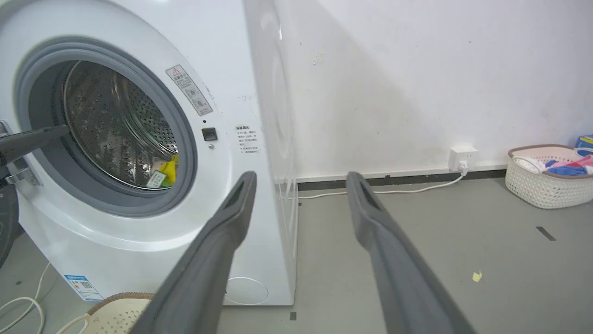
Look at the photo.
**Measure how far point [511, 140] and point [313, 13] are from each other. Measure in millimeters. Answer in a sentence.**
The distance from point [511, 140] to point [313, 13] is 911 mm.

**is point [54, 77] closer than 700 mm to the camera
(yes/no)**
Yes.

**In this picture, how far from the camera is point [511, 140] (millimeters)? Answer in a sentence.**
The camera is separated from point [511, 140] by 879 mm.

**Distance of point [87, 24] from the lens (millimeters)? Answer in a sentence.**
From the viewpoint of this photo, point [87, 24] is 312 mm away.

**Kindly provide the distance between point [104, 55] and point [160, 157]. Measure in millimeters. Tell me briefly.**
Straight-line distance, point [104, 55] to point [160, 157]: 382 mm.

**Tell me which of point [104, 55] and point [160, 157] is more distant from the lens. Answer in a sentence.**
Of point [104, 55] and point [160, 157], the one with the larger depth is point [160, 157].

